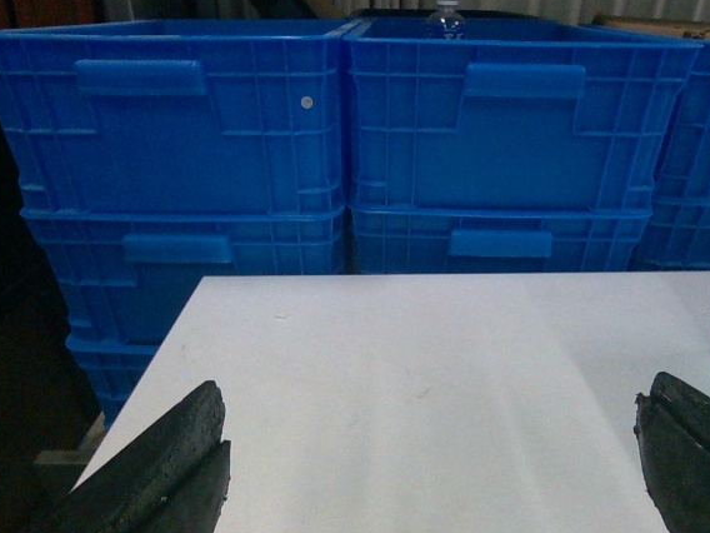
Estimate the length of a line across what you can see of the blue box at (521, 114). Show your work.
Real size ≈ 30.0 cm
Opposite edges: (352, 113), (670, 115)
Size in the image = √((670 - 352)² + (115 - 113)²) = 318 px
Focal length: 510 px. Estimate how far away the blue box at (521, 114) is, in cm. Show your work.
Depth = focal length × real size / size in the image = 510 × 30.0 / 318 = 48.1 cm
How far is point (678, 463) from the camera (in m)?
0.09
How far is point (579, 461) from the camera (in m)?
0.31
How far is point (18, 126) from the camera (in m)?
0.43
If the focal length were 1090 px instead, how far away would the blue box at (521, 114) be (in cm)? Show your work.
Depth = focal length × real size / size in the image = 1090 × 30.0 / 318 = 102.8 cm
